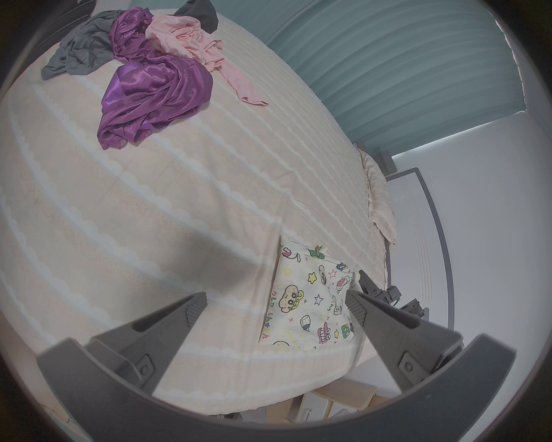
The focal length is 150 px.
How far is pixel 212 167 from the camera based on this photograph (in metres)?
0.223

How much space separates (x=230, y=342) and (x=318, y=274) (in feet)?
0.640

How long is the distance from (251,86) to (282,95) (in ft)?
0.633

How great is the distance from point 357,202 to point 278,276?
60.8 cm

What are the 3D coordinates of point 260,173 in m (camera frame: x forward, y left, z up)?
(0.290, 0.029, 0.095)

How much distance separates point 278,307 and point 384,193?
115.4cm

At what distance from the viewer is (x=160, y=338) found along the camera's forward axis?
0.044m

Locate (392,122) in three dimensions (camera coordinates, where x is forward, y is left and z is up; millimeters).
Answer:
(1019, -1119, 944)

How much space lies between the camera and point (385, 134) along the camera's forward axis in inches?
45.78

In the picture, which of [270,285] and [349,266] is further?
[349,266]

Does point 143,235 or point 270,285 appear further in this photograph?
point 270,285

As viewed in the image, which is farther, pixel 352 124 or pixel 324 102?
pixel 352 124

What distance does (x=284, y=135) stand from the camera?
384 millimetres

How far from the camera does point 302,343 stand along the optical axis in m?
0.209

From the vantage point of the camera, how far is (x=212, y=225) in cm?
20.4

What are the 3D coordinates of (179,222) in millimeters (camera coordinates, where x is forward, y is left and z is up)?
(174, 124, -1)

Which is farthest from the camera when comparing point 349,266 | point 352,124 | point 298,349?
point 352,124

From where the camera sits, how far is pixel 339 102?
3.385 ft

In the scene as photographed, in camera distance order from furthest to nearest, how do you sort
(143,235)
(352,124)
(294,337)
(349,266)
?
(352,124) → (349,266) → (294,337) → (143,235)

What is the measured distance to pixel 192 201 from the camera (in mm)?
192

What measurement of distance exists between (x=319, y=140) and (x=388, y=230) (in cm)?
78.6

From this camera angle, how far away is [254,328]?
0.200 m

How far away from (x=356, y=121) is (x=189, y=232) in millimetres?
1621
